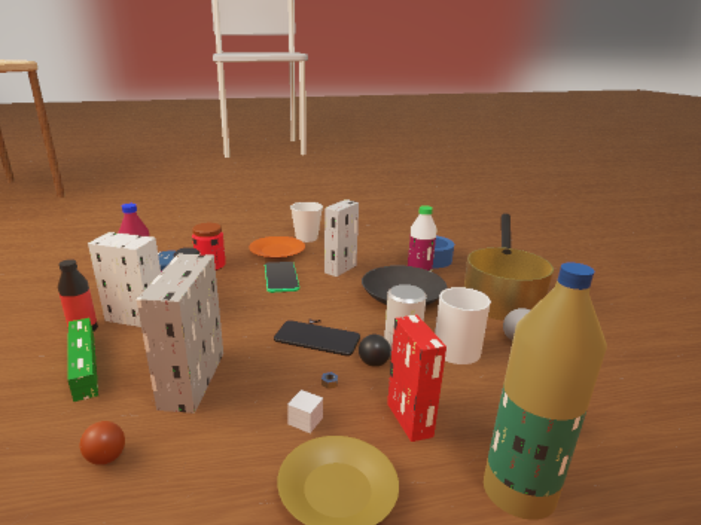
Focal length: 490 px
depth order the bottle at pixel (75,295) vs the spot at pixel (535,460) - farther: the bottle at pixel (75,295)
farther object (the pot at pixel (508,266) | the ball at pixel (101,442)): the pot
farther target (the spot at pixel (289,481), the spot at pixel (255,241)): the spot at pixel (255,241)
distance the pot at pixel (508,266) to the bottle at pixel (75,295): 36 in
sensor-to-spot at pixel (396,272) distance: 46 in
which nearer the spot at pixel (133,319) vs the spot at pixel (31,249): the spot at pixel (133,319)
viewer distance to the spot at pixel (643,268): 51 in
